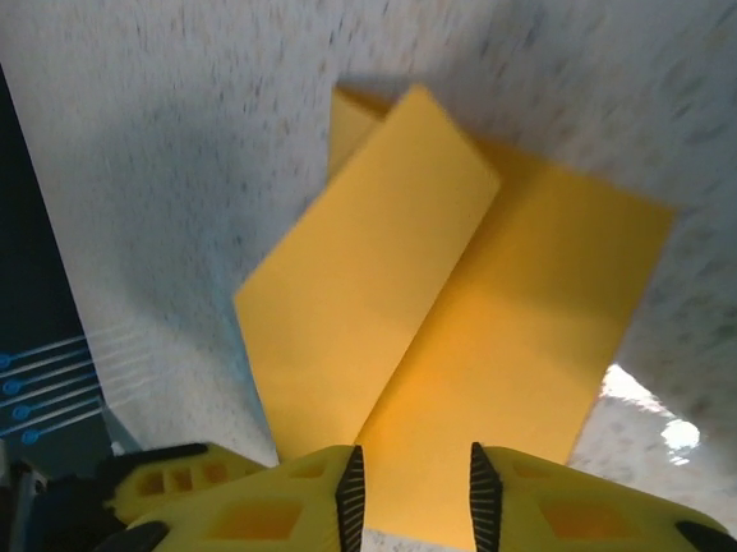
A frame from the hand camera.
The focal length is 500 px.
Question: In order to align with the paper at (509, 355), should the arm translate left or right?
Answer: With respect to the fingers, the paper at (509, 355) is located on the right.

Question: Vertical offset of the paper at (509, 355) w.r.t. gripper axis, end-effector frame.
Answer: In the gripper frame, the vertical correction needed to align with the paper at (509, 355) is 0.4 centimetres up.

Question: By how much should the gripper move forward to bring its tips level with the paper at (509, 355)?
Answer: Along where the gripper points, the separation between its tips and the paper at (509, 355) is 3.1 centimetres.

